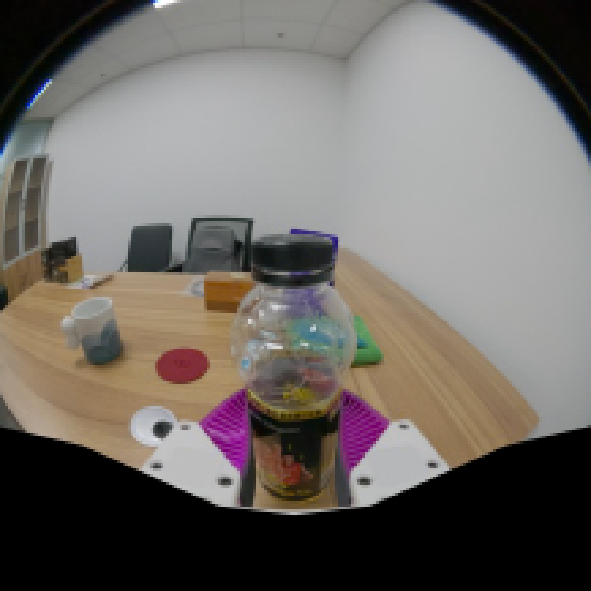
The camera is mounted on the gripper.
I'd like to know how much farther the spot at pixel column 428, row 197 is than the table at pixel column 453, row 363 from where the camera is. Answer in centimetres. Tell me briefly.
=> Something like 30.8 centimeters.
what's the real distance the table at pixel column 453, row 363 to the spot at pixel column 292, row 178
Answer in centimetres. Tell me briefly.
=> My estimate is 170.2 centimeters.
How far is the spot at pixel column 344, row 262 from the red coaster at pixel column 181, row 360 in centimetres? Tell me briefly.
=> Roughly 95.6 centimeters in a straight line.
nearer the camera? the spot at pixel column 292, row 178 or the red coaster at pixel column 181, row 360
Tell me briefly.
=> The red coaster at pixel column 181, row 360 is nearer.
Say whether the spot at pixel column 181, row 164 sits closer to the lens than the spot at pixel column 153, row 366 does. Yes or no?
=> no
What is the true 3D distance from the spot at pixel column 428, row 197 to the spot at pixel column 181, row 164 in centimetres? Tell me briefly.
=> The distance is about 175.3 centimeters.
